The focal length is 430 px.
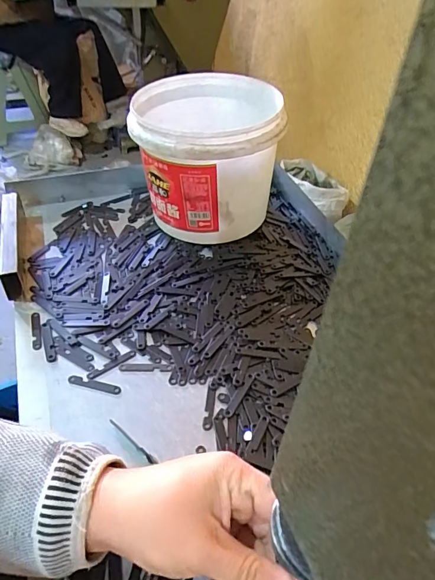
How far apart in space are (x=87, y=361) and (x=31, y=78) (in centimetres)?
227.5

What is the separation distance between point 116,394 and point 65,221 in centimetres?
29.3

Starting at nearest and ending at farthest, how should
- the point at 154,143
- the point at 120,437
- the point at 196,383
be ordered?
the point at 120,437, the point at 196,383, the point at 154,143

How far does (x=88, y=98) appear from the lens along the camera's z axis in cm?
229.9

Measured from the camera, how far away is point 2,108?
2294mm

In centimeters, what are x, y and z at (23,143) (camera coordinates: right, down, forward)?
(-102.9, -78.1, 229.4)

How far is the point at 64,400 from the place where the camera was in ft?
1.304

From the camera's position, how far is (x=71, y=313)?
0.474m

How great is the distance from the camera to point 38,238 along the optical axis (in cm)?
57.0

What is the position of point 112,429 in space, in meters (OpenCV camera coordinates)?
(-0.091, 0.121, 0.375)

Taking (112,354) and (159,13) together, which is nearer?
(112,354)

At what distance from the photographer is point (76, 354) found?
0.435 m

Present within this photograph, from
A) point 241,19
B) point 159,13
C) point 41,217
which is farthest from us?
point 241,19

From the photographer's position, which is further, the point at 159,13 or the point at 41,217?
the point at 159,13

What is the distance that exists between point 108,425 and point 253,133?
0.329 meters

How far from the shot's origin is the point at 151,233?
0.582 m

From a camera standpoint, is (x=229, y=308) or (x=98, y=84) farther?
(x=98, y=84)

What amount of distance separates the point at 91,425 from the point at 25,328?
148mm

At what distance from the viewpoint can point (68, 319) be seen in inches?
18.45

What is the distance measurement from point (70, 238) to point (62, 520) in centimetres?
40.0

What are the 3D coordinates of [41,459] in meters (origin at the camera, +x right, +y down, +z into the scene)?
(-0.107, 0.103, 0.262)

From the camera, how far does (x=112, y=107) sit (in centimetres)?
237.8

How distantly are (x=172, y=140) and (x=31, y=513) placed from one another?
1.207 ft
